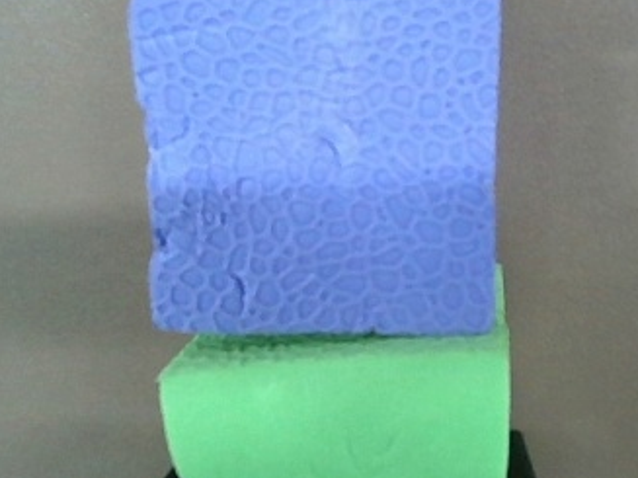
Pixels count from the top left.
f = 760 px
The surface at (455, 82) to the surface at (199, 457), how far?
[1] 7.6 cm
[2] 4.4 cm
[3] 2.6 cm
1
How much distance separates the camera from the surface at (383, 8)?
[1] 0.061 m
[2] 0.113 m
2
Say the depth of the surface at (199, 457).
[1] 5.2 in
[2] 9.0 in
1
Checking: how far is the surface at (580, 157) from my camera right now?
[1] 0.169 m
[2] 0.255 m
1
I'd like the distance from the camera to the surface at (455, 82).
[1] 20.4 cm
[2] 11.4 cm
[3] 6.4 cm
2
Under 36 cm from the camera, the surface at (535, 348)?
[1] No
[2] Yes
2
